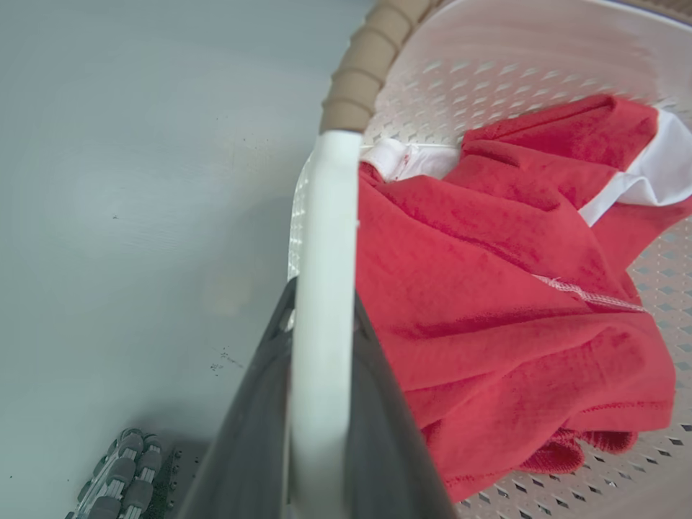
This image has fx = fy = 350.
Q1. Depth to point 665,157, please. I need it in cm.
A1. 19

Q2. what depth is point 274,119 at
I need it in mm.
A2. 355

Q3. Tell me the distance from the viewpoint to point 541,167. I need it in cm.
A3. 19

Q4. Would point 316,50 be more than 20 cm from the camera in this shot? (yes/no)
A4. Yes

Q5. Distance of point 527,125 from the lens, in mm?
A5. 205

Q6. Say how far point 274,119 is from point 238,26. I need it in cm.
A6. 9

